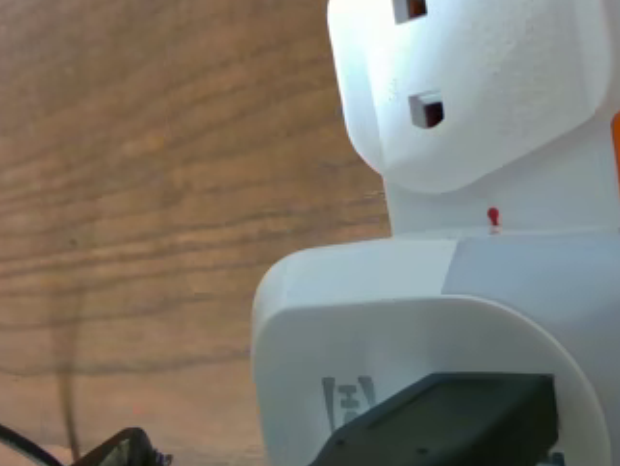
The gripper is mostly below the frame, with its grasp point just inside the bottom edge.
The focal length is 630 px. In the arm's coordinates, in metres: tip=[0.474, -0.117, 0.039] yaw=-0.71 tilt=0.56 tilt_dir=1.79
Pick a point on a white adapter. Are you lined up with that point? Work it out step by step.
White adapter: at (549, 16)
Going straight down, the gripper lands at: (504, 370)
Offset right in the picture ≈ 0.017 m
Offset up in the picture ≈ 0.068 m
Picture right, in the arm's axes = (cos(yaw), sin(yaw)) = (cos(-0.71), sin(-0.71)) = (0.758, -0.652)
Picture up, in the arm's axes = (-sin(yaw), cos(yaw)) = (0.652, 0.758)
Move = offset right × picture right + offset up × picture up = 0.017 × (0.758, -0.652) + 0.068 × (0.652, 0.758) = (0.057, 0.040) m
Target = tip + move = (0.474, -0.117) + (0.057, 0.040) = (0.531, -0.077) m
Length of the move = √(0.057² + 0.040²) = 0.070 m
Lined up (within 0.02 m)? 0.070 ≥ 0.02, so no
